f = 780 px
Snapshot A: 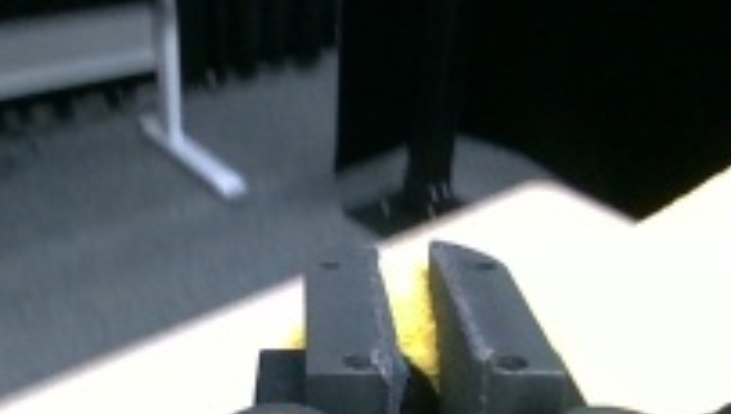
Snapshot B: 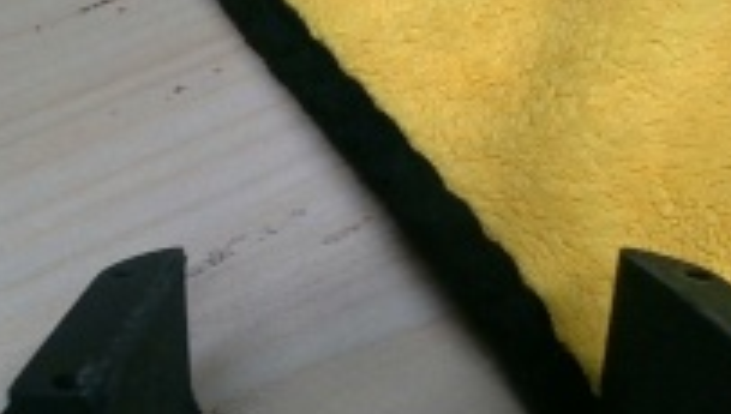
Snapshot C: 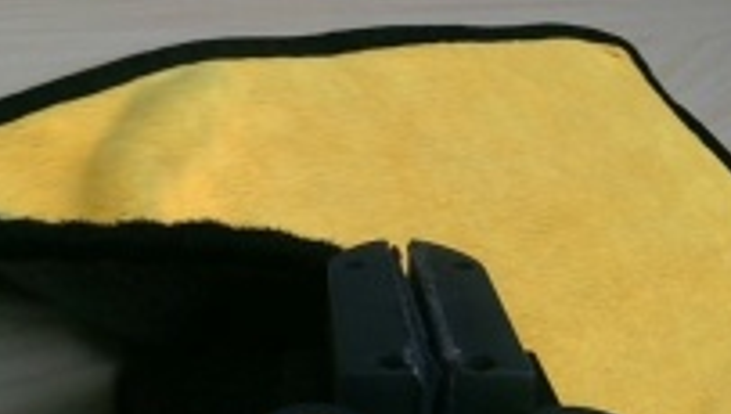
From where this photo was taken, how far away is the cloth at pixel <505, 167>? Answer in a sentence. I'd say 0.29 m.
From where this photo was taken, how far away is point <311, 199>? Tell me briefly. 0.23 m or so.
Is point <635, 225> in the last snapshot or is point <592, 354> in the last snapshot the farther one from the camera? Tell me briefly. Point <635, 225> in the last snapshot, I'd say.
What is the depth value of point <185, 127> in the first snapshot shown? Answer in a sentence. The depth is 2.46 m.
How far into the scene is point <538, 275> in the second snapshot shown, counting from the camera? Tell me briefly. Looks like 0.12 m.
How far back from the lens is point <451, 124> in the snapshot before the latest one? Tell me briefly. Around 0.13 m.
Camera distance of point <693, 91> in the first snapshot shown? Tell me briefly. Close to 1.15 m.
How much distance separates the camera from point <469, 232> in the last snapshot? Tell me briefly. 0.25 m, roughly.
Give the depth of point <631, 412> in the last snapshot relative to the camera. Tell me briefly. Depth: 0.23 m.
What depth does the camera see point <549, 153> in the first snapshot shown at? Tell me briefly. Estimated at 1.46 m.
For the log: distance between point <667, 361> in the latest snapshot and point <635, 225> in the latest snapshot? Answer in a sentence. They're about 0.06 m apart.
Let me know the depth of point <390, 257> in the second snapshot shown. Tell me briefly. Roughly 0.12 m.
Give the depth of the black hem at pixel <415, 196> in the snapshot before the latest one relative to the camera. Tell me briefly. 0.13 m, roughly.
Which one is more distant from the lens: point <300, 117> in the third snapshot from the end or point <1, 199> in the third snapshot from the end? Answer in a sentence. That's point <300, 117> in the third snapshot from the end.
